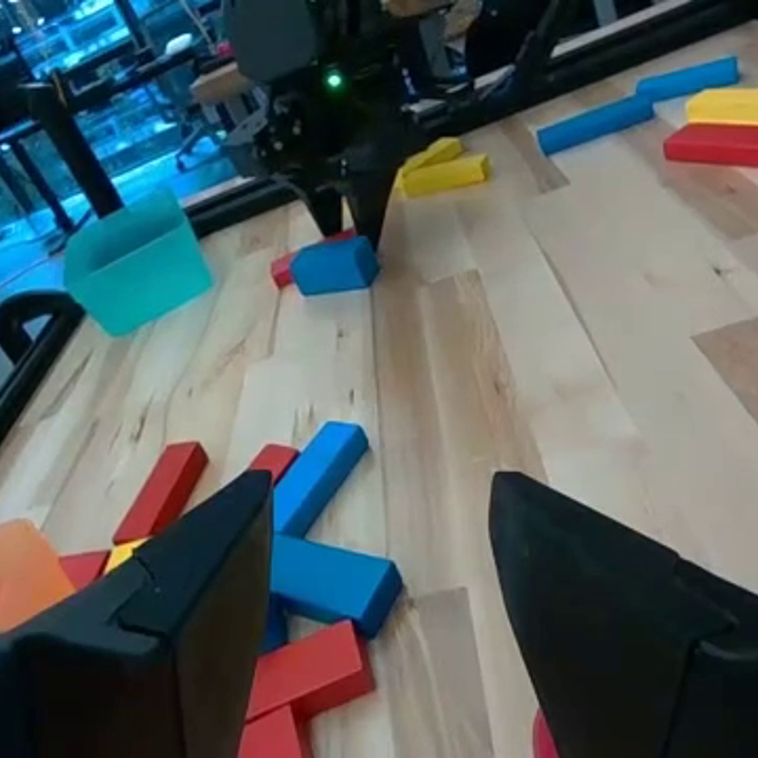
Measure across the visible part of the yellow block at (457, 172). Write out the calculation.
Physical size ≈ 7.7 cm
Opposite edges: (405, 186), (487, 165)
Size in pixels = √((487 - 405)² + (186 - 165)²) = 85 px
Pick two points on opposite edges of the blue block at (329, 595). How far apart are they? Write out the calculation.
Physical size ≈ 3.1 cm
Opposite edges: (323, 622), (341, 550)
Size in pixels = √((341 - 323)² + (622 - 550)²) = 74 px
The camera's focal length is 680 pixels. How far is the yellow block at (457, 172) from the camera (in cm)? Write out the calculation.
Distance = focal length · physical size / size in pixels = 680 · 7.7 / 85 = 61.6 cm
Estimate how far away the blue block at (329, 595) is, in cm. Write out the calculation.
Distance = focal length · physical size / size in pixels = 680 · 3.1 / 74 = 28.5 cm
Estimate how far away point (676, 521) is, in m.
0.260
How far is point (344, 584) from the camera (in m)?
0.282
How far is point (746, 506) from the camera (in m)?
0.253
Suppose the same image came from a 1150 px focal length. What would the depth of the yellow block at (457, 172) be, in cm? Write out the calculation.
Distance = focal length · physical size / size in pixels = 1150 · 7.7 / 85 = 104.2 cm
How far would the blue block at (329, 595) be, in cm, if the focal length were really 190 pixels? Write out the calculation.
Distance = focal length · physical size / size in pixels = 190 · 3.1 / 74 = 8.0 cm
